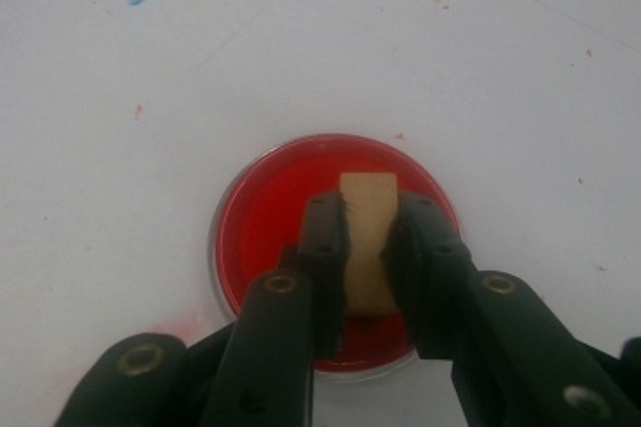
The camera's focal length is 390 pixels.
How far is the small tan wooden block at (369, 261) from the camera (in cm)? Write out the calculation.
True size ≈ 3.6 cm
Edges: (369, 173), (369, 315)
Size in pixels = 315 - 173 = 142 px
Depth = focal length × true size / size in pixels = 390 × 3.6 / 142 = 9.9 cm
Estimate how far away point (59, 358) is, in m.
0.113
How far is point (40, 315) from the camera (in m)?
0.117
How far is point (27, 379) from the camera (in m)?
0.111
